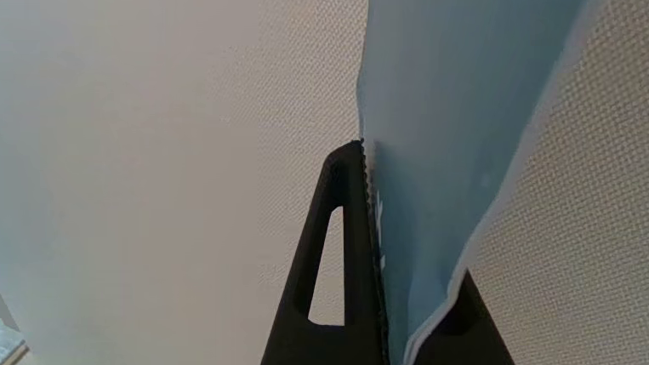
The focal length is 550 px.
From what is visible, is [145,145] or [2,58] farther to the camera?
[2,58]

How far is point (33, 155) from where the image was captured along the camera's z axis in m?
0.444

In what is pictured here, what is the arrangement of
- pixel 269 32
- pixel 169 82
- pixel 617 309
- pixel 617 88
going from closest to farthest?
1. pixel 617 88
2. pixel 617 309
3. pixel 269 32
4. pixel 169 82

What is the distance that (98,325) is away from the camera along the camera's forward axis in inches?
23.14

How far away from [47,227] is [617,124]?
518 mm

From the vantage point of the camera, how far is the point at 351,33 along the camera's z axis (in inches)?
6.92

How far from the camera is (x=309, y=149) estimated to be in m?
0.217

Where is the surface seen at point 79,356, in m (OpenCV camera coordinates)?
(-0.337, 0.238, 0.742)

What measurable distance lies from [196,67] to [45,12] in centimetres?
12.9

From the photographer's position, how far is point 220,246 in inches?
12.16

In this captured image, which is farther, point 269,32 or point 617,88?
point 269,32

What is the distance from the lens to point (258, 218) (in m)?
0.268

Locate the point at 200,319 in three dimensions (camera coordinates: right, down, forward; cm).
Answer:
(-8.8, 9.6, 38.4)

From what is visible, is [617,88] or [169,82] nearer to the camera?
[617,88]

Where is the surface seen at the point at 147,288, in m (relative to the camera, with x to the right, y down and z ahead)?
(-0.138, 0.082, 0.424)

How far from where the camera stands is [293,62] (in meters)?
0.199

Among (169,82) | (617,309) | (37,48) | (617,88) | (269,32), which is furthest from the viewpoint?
(37,48)

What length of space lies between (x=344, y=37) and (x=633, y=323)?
123mm

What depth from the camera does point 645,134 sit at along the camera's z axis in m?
0.133

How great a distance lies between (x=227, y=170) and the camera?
0.264 meters

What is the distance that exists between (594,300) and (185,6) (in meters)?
0.183

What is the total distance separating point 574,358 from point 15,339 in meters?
1.209

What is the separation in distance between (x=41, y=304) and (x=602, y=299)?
0.746 metres
